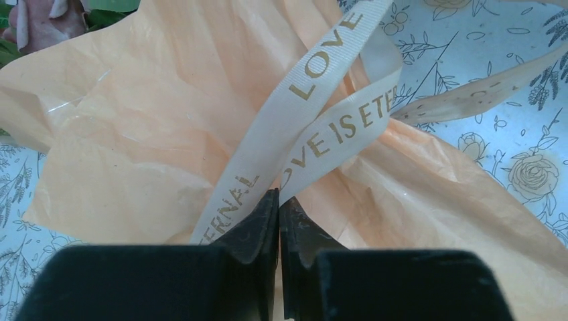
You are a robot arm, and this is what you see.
The spot at pixel column 312, row 138 and the spot at pixel column 516, row 138: which of them is farther from the lens? Reply in plain English.
=> My answer is the spot at pixel column 516, row 138.
If you measured from the camera, would the spot at pixel column 213, row 257 or the spot at pixel column 218, row 187 be closer? Reply in plain English.
=> The spot at pixel column 213, row 257, by the look of it.
Say the depth of the spot at pixel column 274, row 120. Use centimeters. Reply in plain English.
=> 13.1 centimetres or so.
What's the depth of the spot at pixel column 463, row 226 in this frame? Use centimeters. Reply in plain English.
=> Looks like 14.1 centimetres.
Tell me how far into the scene the spot at pixel column 11, row 184 sits, measured from the camera. Use centimeters. Reply in plain English.
=> Approximately 26.8 centimetres.
